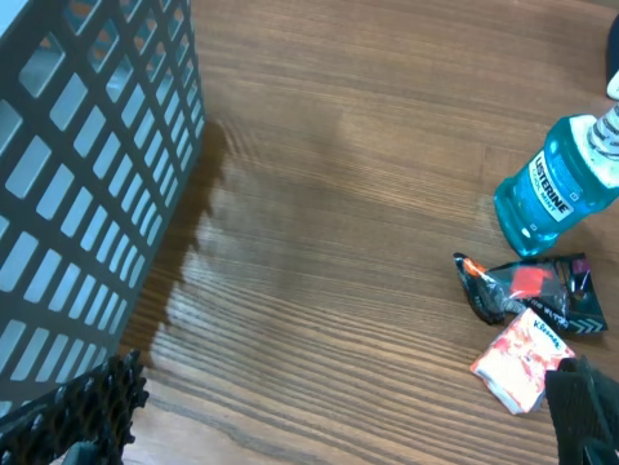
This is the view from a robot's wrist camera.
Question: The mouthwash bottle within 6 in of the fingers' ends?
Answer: No

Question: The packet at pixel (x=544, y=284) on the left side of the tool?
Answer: No

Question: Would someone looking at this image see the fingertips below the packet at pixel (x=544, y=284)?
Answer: Yes

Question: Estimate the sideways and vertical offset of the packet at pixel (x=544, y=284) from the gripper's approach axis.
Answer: Right by 7.2 in; down by 5.3 in

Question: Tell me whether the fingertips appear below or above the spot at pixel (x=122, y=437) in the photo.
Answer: Above

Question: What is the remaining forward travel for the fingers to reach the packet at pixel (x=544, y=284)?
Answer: 9.8 in

